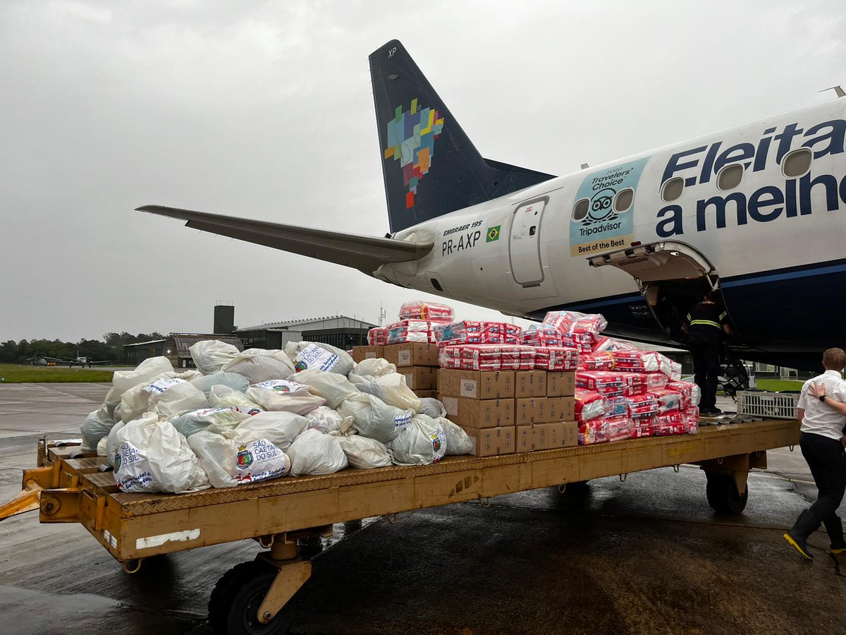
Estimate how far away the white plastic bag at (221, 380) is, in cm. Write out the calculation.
Opposite edges: (195, 387), (248, 380)
True size ≈ 34.7 cm
Size in pixels = √((248 − 195)² + (387 − 380)²) = 53 px
Focal length ≈ 560 px
Distance from the camera = focal length × true size ÷ size in pixels = 560 × 34.7 ÷ 53 = 366.6 cm
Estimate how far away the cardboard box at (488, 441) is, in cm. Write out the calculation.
Opposite edges: (462, 428), (514, 427)
True size ≈ 33.2 cm
Size in pixels = √((514 − 462)² + (428 − 427)²) = 52 px
Distance from the camera = focal length × true size ÷ size in pixels = 560 × 33.2 ÷ 52 = 357.5 cm
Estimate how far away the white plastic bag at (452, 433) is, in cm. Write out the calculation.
Opposite edges: (444, 416), (455, 455)
True size ≈ 25.7 cm
Size in pixels = √((455 − 444)² + (455 − 416)²) = 41 px
Distance from the camera = focal length × true size ÷ size in pixels = 560 × 25.7 ÷ 41 = 351.0 cm
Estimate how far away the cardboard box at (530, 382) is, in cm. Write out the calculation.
Opposite edges: (515, 383), (546, 383)
True size ≈ 21.6 cm
Size in pixels = 546 − 515 = 31 px
Distance from the camera = focal length × true size ÷ size in pixels = 560 × 21.6 ÷ 31 = 390.2 cm
